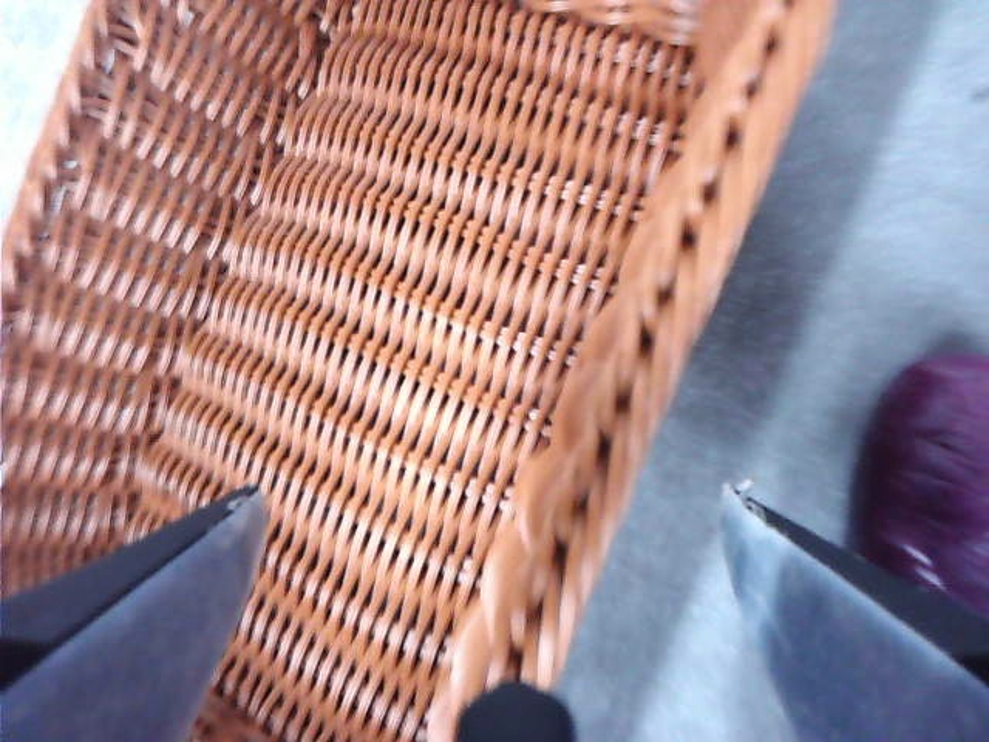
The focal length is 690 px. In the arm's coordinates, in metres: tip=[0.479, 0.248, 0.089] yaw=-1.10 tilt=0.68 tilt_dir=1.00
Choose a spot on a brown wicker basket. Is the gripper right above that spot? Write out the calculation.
Brown wicker basket: pixel (382, 262)
Where the gripper would land: (587, 506)
Gap right in the image ≈ -0.063 m
Gap up in the image ≈ 0.075 m
Image right, in the arm's axes = (cos(yaw), sin(yaw)) = (cos(-1.10), sin(-1.10)) = (0.454, -0.891)
Image up, in the arm's axes = (-sin(yaw), cos(yaw)) = (0.891, 0.454)
Move = gap right × image right + gap up × image up = -0.063 × (0.454, -0.891) + 0.075 × (0.891, 0.454) = (0.038, 0.090) m
Goal = tip + move = (0.479, 0.248) + (0.038, 0.090) = (0.517, 0.338) m
Length of the move = √(0.038² + 0.090²) = 0.098 m
Lined up (within 0.02 m)? 0.098 ≥ 0.02, so no
